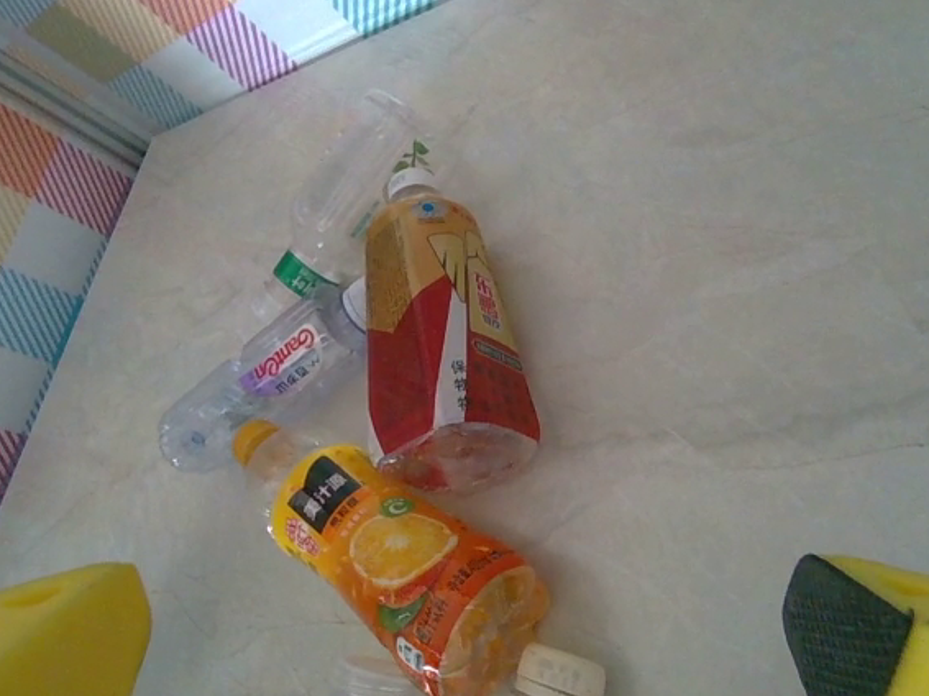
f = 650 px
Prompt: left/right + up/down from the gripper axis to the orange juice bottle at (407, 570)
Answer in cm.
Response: The alignment correction needed for the orange juice bottle at (407, 570) in the gripper frame is 2 cm to the left and 12 cm down.

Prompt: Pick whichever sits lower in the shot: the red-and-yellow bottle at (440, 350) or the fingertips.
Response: In the shot, the fingertips appear lower than the red-and-yellow bottle at (440, 350).

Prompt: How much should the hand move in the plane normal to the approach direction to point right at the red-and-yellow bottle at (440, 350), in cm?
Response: Shift 1 cm to the left and 5 cm down.

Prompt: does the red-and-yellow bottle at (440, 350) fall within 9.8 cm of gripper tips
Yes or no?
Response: No.

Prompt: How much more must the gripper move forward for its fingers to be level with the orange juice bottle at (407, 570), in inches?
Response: 5 in in the pointing direction.

